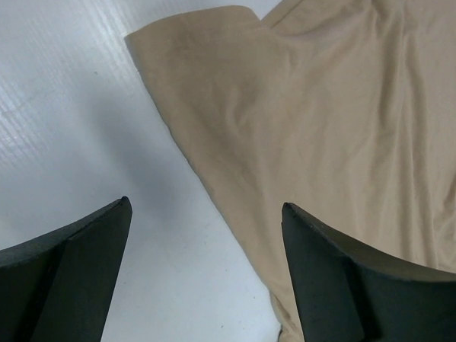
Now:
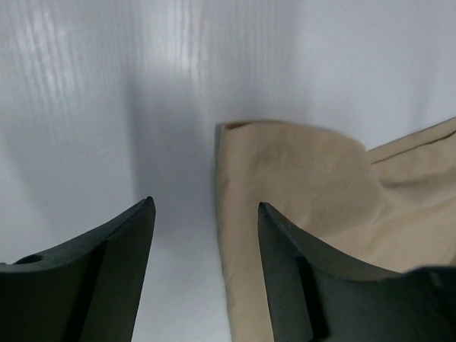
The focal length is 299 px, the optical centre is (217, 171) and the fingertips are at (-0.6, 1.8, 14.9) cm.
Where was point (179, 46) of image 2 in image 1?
out of view
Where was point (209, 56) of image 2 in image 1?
out of view
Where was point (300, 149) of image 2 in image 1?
[200, 32]
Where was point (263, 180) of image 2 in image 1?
[183, 71]
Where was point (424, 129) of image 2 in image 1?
out of view
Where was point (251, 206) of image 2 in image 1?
[185, 99]
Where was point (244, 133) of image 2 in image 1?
[148, 34]
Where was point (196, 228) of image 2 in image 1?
[148, 132]
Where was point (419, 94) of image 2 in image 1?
out of view
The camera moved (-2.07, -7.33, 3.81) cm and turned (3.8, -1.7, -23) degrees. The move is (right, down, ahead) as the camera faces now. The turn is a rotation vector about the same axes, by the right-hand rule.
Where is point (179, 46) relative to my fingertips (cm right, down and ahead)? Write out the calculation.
In image 1: out of view, so can't triangulate
Depth ≈ 16.3 cm
Right of the camera = (x - centre x) * depth / focal length = (179 - 217) * 16.3 / 299 = -2.1 cm
Down from the camera = (y - centre y) * depth / focal length = (46 - 171) * 16.3 / 299 = -6.8 cm
Offset = (right, down, depth) - fingertips = (-2.1, -6.8, 16.3) - (-0.6, 1.8, 14.9) = (-1.5, -8.6, 1.4) cm
Between the fingers? no
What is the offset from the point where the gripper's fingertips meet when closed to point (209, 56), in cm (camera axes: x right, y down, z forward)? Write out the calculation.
In image 1: out of view, so can't triangulate
Depth ≈ 16.9 cm
Right of the camera = (x - centre x) * depth / focal length = (209 - 217) * 16.9 / 299 = -0.5 cm
Down from the camera = (y - centre y) * depth / focal length = (56 - 171) * 16.9 / 299 = -6.5 cm
Offset = (right, down, depth) - fingertips = (-0.5, -6.5, 16.9) - (-0.6, 1.8, 14.9) = (0.1, -8.3, 2.0) cm
Between the fingers? no
